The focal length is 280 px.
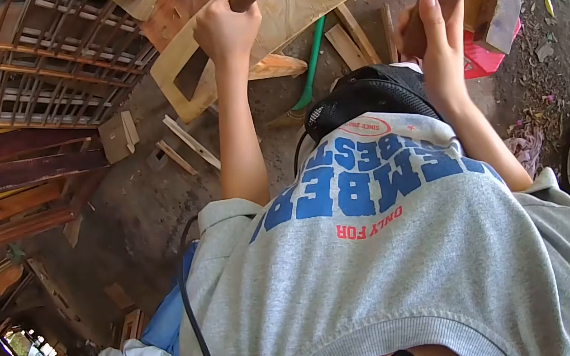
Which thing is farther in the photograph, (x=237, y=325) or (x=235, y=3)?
(x=235, y=3)

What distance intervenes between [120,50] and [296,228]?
138.4cm

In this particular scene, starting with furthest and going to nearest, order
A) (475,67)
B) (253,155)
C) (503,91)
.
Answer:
(503,91) > (475,67) > (253,155)

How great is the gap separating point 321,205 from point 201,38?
250 millimetres

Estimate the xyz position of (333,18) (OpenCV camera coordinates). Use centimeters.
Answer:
(20.2, -70.8, 107.2)

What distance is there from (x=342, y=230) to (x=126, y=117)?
1.610 m

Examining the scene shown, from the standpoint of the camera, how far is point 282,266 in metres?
0.204

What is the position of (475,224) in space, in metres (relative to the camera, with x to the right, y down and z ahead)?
(0.129, 0.035, 0.156)

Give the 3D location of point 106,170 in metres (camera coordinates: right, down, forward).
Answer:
(-1.280, -0.036, 1.682)

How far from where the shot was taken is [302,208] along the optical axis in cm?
22.9

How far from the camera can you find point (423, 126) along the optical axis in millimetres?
315

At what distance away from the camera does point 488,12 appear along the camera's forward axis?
51.1 centimetres

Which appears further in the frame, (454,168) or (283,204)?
(283,204)

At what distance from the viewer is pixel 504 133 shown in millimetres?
1085

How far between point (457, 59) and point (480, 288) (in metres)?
0.201

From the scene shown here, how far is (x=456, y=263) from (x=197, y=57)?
0.389m

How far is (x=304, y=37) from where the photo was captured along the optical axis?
1141 millimetres

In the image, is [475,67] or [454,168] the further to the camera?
[475,67]

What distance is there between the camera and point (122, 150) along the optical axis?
1485 mm

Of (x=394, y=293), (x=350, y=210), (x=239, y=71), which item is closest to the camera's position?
(x=394, y=293)

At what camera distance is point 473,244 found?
0.152m

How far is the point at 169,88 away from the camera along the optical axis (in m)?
0.418

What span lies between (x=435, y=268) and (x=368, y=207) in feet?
0.275
